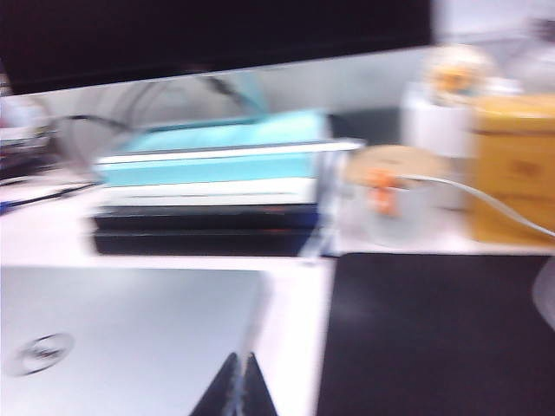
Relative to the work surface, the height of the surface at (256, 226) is 0.029 metres.
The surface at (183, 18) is 0.238 metres above the work surface.
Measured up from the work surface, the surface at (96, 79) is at 0.186 metres.
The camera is 0.246 metres above the work surface.
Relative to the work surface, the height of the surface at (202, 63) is 0.190 metres.
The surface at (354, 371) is 0.000 metres above the work surface.
